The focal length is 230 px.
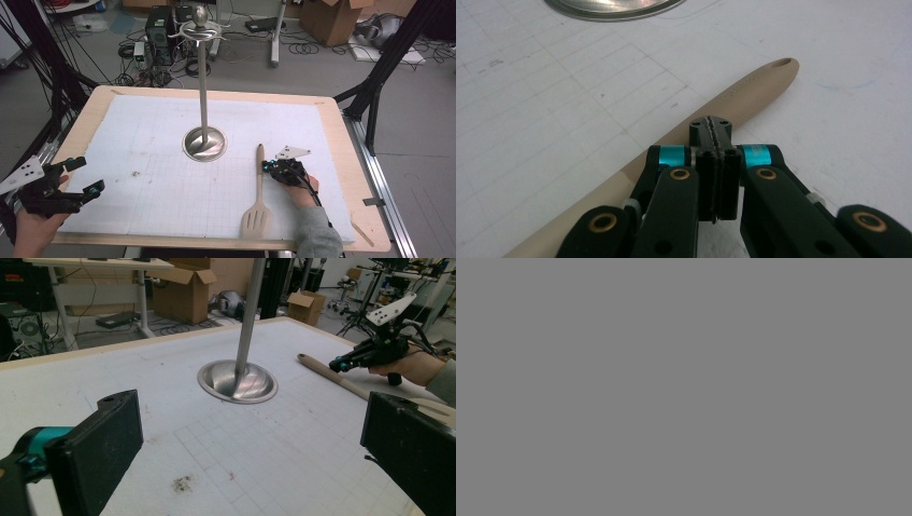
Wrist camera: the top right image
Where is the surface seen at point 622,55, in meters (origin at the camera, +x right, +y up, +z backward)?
(-0.043, 0.051, -0.163)

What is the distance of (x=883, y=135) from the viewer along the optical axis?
0.417 ft

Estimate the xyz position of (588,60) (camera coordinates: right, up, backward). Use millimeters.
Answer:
(-65, 47, -160)

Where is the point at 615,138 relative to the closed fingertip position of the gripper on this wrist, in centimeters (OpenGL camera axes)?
(-4.5, 0.1, -1.3)

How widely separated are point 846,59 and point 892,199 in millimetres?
99

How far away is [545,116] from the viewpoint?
0.436ft

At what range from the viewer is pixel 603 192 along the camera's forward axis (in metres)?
0.092

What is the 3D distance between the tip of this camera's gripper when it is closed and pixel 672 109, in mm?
34

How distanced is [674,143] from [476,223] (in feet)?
0.304

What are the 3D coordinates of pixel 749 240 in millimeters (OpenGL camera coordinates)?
(20, -33, -69)

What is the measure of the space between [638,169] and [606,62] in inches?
3.70

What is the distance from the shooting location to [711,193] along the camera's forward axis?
0.074 meters

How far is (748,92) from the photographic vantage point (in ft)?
0.352

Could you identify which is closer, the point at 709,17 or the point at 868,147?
the point at 868,147

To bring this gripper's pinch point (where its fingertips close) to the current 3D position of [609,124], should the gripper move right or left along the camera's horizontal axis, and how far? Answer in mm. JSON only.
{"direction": "left", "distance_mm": 50}

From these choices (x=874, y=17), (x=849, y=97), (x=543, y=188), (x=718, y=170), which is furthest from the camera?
(x=874, y=17)

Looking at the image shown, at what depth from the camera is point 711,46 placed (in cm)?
16.9

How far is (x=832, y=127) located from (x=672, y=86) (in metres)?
0.095

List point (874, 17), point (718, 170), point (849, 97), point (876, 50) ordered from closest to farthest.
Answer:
point (718, 170)
point (849, 97)
point (876, 50)
point (874, 17)

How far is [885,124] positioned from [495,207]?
0.205 meters

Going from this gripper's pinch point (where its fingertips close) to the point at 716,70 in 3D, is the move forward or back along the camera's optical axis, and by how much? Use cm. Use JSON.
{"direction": "forward", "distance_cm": 4.3}

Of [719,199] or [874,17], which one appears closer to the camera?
[719,199]

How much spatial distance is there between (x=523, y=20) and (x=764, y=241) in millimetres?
227

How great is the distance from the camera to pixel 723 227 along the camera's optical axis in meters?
0.098

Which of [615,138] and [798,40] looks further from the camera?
[798,40]

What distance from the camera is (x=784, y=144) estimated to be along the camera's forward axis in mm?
124

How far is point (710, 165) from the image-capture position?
0.071 metres
